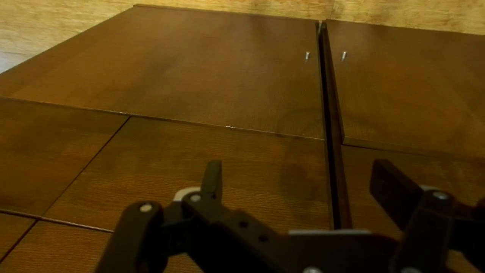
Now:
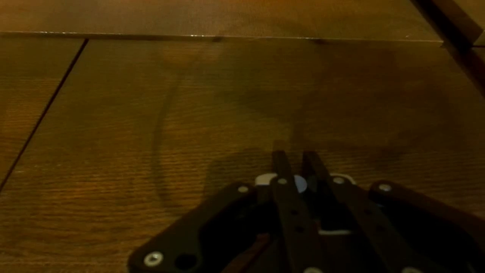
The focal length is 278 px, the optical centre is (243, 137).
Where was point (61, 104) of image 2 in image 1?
[108, 147]
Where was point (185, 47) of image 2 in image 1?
[176, 126]
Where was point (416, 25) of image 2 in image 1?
[315, 128]
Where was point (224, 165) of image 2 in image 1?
[169, 184]
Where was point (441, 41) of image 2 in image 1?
[323, 139]
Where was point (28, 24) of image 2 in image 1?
[105, 105]
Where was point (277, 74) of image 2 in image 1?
[216, 146]
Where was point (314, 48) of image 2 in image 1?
[245, 135]
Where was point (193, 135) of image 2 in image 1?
[161, 170]
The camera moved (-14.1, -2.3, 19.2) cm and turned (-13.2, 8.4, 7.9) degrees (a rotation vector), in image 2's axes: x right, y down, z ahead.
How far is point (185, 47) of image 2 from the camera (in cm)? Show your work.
Match in image 1: (176, 126)
Lens distortion: small
With the camera's turn undone = (176, 126) rotated by (13.2, -8.4, -7.9) degrees = (122, 71)
Shift in x = 122 - 185 = -63 px
Pixels from centre = 122 - 243 = -121 px
Depth = (focal length * move right - pixels from centre * move ahead) / shift = (278 * (-14.1) - (-121) * 19.2) / (-63) = (-3919.8 - (-2323.2)) / (-63) = -1596.6 / (-63) = 25.3 cm
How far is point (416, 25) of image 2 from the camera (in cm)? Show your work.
Match in image 1: (315, 128)
Lens distortion: small
With the camera's turn undone = (315, 128) rotated by (13.2, -8.4, -7.9) degrees = (268, 56)
Shift in x = 268 - 416 = -148 px
Pixels from centre = 268 - 243 = 25 px
Depth = (focal length * move right - pixels from centre * move ahead) / shift = (278 * (-14.1) - 25 * 19.2) / (-148) = (-3919.8 - 480) / (-148) = -4399.8 / (-148) = 29.7 cm
